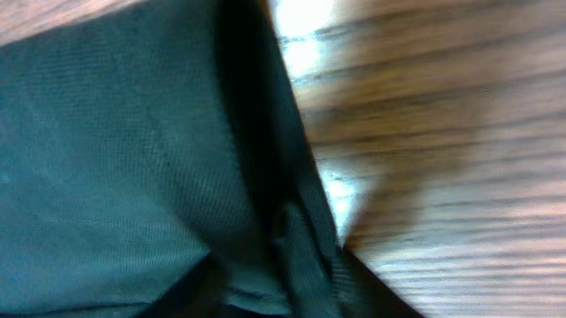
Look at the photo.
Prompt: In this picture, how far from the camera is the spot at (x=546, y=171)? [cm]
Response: Roughly 6.8 centimetres.

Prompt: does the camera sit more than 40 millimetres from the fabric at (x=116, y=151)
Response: yep

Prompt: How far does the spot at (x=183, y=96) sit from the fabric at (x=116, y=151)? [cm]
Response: About 2.9 centimetres.

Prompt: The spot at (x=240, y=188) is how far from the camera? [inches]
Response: That's 3.0 inches.

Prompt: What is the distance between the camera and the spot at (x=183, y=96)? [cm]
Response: 6.8 centimetres.

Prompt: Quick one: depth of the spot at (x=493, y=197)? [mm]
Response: Approximately 74 millimetres.

